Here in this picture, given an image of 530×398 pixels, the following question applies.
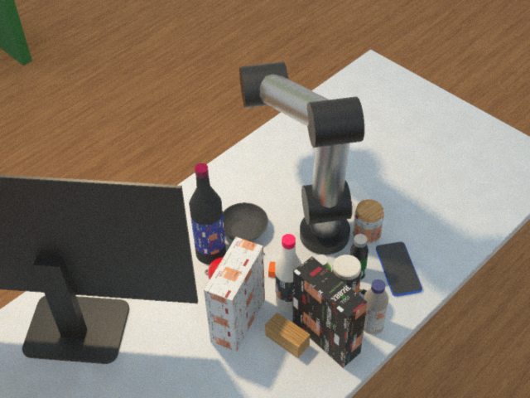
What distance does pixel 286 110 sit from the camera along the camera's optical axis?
5.740 feet

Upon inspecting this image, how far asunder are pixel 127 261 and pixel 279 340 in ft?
1.316

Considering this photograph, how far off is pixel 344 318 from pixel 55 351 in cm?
65.8

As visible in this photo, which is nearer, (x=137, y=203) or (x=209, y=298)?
(x=137, y=203)

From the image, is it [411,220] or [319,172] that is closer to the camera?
[319,172]

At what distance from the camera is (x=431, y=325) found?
8.344 feet

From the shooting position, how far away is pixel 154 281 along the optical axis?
1.652 m

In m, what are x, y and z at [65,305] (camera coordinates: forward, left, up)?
(1.705, 0.430, -0.229)

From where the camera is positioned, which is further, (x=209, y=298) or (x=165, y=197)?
(x=209, y=298)

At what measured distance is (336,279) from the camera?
1.666m

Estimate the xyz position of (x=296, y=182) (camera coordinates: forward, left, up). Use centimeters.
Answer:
(212.9, -8.3, 4.6)

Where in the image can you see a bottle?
(206, 219)

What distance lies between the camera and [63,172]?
9.952ft

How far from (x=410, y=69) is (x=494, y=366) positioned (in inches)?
56.75

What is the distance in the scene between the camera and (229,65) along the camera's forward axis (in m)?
3.443

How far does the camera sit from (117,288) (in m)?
1.683

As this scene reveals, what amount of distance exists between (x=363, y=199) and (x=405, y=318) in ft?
1.113

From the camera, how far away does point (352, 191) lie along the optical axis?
203.7 centimetres
